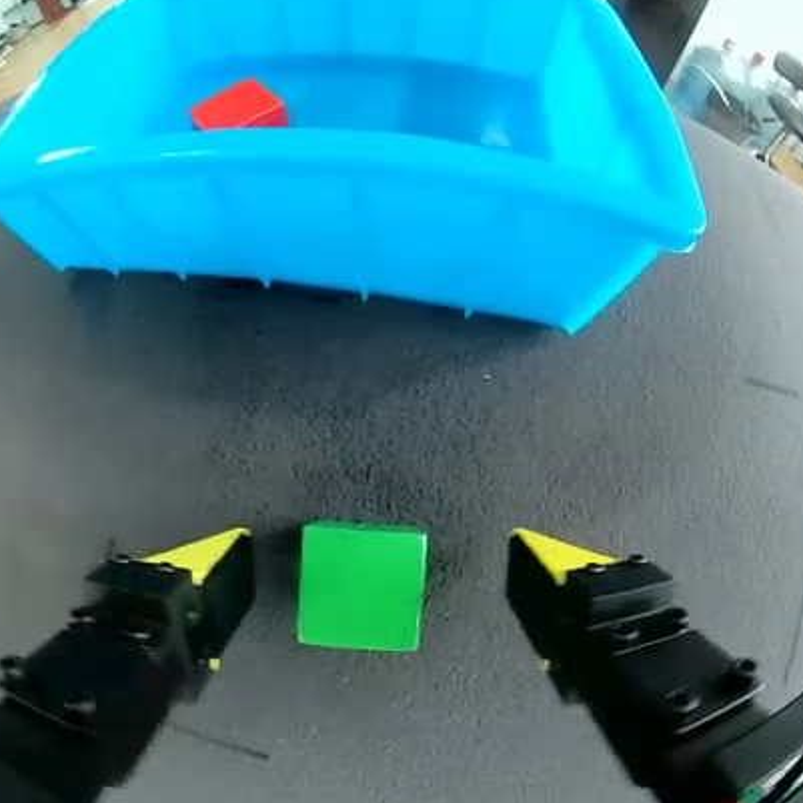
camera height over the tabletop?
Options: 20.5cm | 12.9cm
12.9cm
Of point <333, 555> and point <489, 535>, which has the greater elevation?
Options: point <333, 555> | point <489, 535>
point <333, 555>
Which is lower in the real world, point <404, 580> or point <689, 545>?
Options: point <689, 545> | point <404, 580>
point <689, 545>
